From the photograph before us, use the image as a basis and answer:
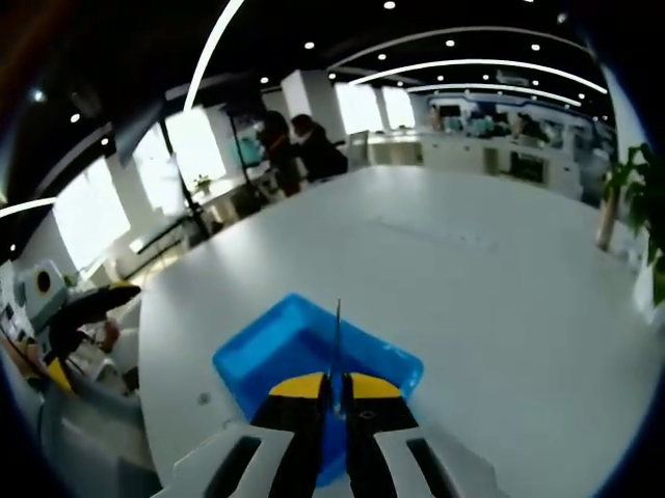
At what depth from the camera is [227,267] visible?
1.535 ft

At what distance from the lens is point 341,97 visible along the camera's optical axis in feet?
12.232

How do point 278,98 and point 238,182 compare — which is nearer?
point 238,182

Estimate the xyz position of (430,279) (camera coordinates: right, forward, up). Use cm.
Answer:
(13.8, 29.6, -1.9)

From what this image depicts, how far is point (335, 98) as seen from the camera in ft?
10.686

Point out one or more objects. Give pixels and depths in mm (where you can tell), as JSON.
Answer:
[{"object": "tweezers", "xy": [338, 335]}, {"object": "container", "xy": [282, 349], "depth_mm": 245}]

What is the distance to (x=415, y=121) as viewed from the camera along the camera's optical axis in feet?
16.705

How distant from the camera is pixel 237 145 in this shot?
1541 millimetres

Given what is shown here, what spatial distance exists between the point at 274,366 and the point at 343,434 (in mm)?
112

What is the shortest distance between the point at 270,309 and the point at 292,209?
53.8 centimetres

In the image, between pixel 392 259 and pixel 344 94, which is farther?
pixel 344 94

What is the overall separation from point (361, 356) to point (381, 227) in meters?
0.319

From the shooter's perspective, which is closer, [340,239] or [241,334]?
[241,334]

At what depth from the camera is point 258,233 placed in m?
0.595

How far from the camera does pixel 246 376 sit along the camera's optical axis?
218mm

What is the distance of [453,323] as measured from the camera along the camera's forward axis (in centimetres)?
22.6

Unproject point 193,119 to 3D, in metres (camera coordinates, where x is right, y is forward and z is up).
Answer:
(-2.549, 2.714, 2.654)

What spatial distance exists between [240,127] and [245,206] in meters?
1.219
